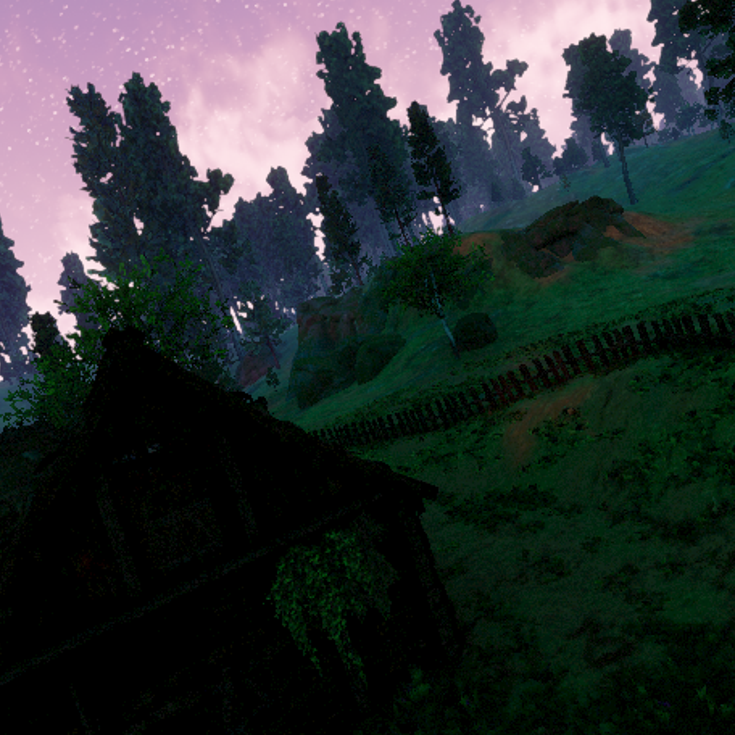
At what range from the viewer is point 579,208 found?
52415mm

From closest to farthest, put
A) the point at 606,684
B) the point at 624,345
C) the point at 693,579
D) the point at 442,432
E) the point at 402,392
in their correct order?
the point at 606,684 → the point at 693,579 → the point at 624,345 → the point at 442,432 → the point at 402,392

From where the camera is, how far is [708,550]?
10934mm

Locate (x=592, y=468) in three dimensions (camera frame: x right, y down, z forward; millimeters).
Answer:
(6977, 3093, 16216)

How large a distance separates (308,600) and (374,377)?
42.7 metres

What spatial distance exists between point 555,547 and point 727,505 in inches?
158

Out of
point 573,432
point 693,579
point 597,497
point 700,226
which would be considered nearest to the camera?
point 693,579

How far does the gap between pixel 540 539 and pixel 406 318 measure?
45.9m

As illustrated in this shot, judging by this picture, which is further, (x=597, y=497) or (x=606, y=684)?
(x=597, y=497)

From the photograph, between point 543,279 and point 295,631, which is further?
point 543,279

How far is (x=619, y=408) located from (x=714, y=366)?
290 centimetres

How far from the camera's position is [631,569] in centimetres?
1150

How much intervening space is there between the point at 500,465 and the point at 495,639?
9.44 m

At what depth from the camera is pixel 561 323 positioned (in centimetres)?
3945

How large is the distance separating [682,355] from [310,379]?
4252 cm

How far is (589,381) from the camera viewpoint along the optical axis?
18.9 m

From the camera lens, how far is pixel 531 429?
1952 centimetres

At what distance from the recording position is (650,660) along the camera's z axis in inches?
346

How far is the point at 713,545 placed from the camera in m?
10.9

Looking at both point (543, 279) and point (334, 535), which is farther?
point (543, 279)

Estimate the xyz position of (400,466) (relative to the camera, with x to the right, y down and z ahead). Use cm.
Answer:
(151, 443, 2337)

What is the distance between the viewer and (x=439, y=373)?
131ft

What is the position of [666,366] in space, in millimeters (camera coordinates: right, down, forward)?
(9187, -51, 16047)
